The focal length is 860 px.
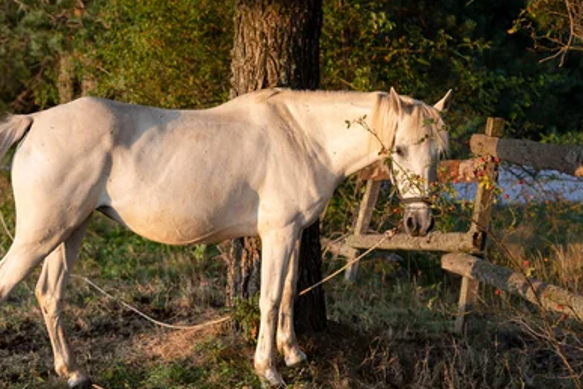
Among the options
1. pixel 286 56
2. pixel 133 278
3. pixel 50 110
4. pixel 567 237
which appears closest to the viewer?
pixel 50 110

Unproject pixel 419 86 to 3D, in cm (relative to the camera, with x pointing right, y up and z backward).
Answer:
(127, 107, -856)

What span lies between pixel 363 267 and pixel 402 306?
55.9 inches

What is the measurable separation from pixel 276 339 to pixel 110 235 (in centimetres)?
521

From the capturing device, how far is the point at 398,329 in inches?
264

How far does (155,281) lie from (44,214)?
10.5ft

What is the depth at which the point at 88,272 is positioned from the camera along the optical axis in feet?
27.4

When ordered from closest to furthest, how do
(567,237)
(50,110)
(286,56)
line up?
(50,110) → (286,56) → (567,237)

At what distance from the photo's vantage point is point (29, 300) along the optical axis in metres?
7.09

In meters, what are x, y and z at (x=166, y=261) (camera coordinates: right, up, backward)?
(-1.23, -0.66, -8.43)

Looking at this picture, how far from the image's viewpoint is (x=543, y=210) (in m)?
10.8

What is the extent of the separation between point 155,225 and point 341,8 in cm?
409

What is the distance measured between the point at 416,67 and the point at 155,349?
15.5ft

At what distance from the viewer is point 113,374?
5.27 metres

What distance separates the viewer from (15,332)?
20.4ft

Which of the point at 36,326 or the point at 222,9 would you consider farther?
the point at 222,9

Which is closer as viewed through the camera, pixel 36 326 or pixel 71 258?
pixel 71 258

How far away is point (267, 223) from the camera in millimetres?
5035

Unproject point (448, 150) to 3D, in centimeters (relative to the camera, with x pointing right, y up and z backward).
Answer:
(89, 25, -491)

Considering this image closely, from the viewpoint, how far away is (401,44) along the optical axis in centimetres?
854

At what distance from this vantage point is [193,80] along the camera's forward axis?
855 cm

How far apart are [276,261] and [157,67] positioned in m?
4.14

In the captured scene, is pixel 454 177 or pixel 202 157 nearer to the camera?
pixel 202 157
